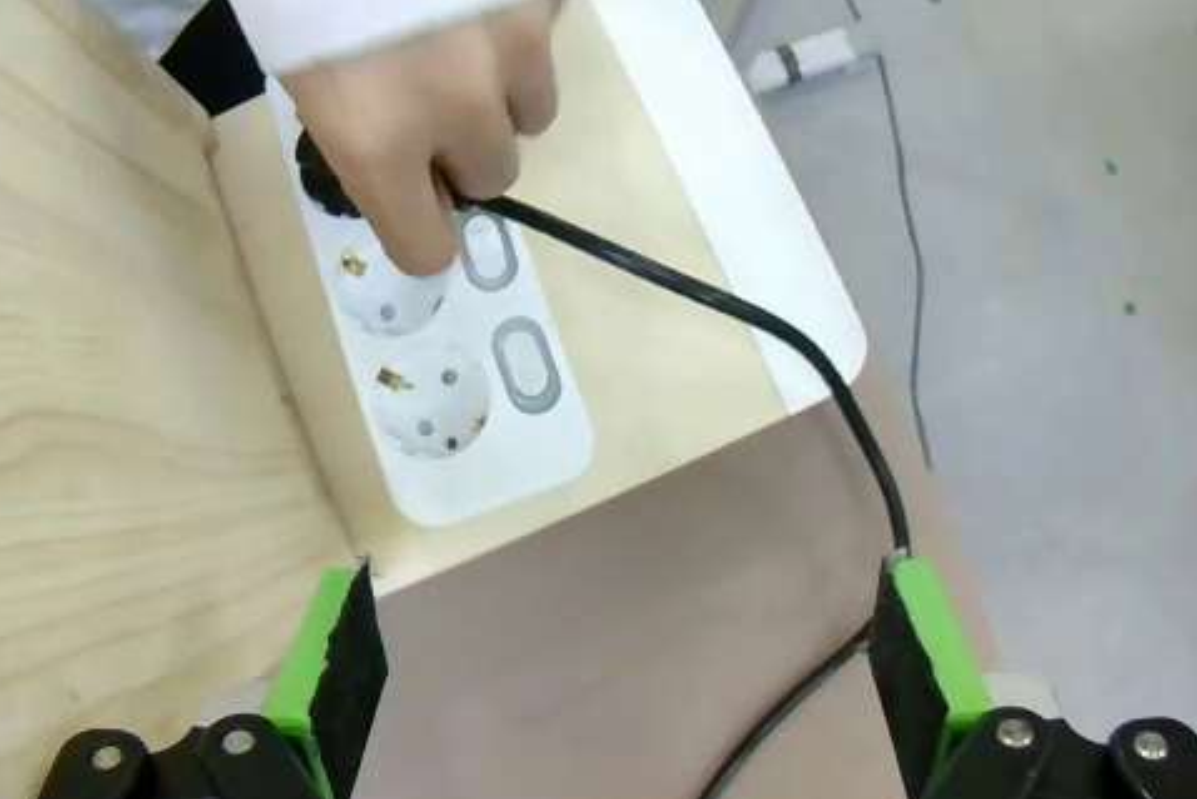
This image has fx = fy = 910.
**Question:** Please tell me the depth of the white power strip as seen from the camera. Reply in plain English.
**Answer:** From the look of it, the white power strip is 28.7 centimetres from the camera.

